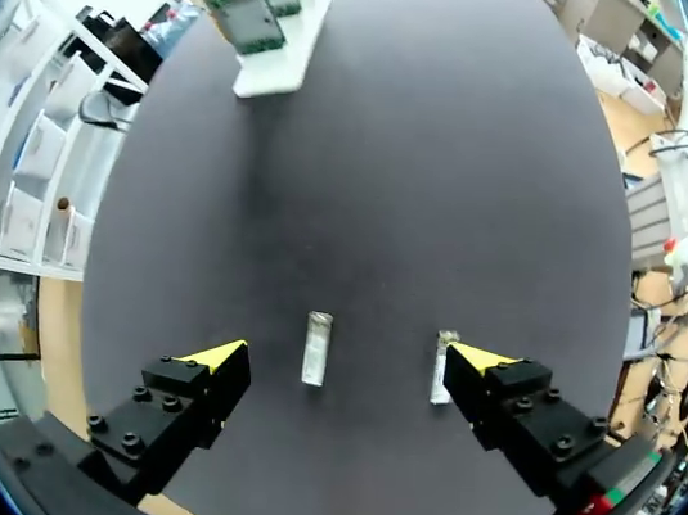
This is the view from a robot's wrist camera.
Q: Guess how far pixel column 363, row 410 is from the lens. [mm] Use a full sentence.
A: The distance from the camera to pixel column 363, row 410 comes out to 182 mm.
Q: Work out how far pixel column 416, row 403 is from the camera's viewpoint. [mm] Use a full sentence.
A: Relative to the camera, pixel column 416, row 403 sits at a depth of 177 mm.
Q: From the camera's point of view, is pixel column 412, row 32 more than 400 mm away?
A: no
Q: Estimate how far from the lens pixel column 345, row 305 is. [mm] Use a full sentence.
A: Pixel column 345, row 305 has a depth from the camera of 198 mm.
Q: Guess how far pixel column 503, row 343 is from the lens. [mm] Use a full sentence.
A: The photo places pixel column 503, row 343 at a depth of 173 mm.
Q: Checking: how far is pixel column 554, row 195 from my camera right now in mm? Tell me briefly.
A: Pixel column 554, row 195 is at a depth of 184 mm.
